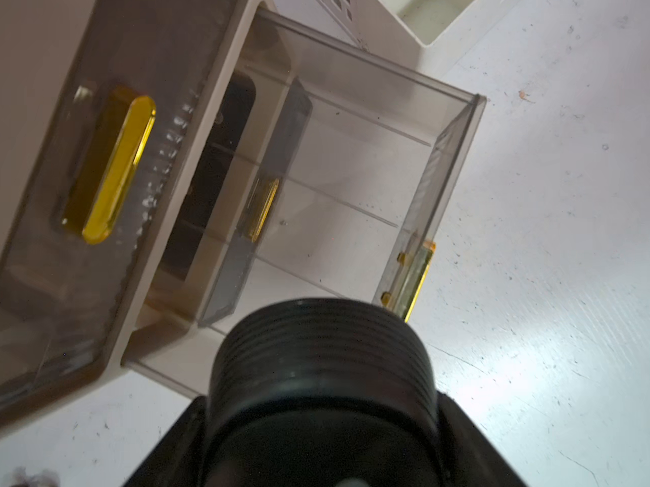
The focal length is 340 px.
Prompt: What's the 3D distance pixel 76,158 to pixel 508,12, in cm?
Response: Approximately 33.9 centimeters

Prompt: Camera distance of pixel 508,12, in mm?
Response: Approximately 287 millimeters

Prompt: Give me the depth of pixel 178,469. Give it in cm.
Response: Approximately 7.5 centimeters

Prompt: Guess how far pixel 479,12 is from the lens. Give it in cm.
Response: Approximately 23.0 centimeters

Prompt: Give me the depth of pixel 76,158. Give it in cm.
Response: Approximately 11.3 centimeters

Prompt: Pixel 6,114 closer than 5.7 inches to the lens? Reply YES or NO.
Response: YES

